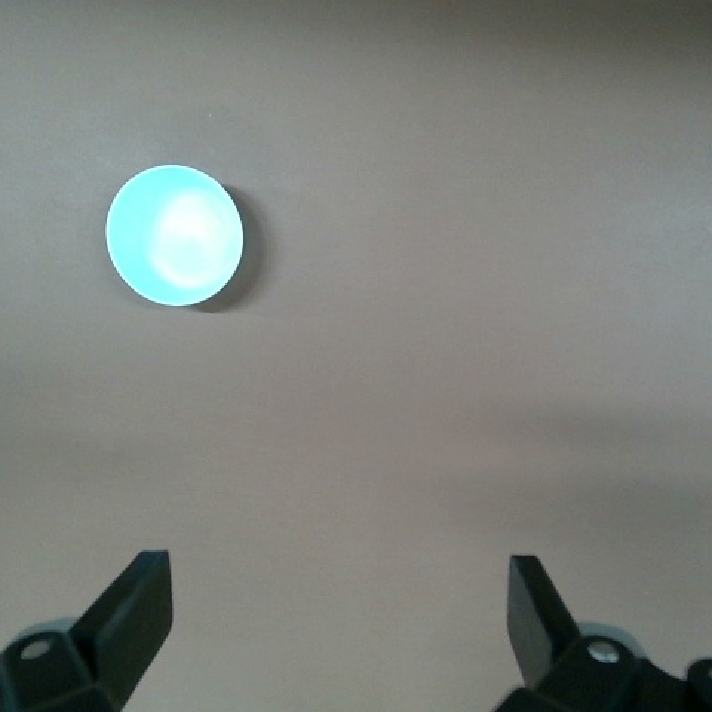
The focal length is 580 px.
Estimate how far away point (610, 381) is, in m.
0.55
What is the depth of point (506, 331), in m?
0.54
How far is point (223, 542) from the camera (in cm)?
57.5
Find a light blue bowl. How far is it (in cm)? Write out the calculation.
Pixel: (174, 221)
Edges: (127, 282), (221, 188)
Size in the image = √((221 - 127)² + (282 - 188)²) = 133 px
True size ≈ 11.9 cm
Distance = focal length · true size / size in the image = 580 · 11.9 / 133 = 51.9 cm
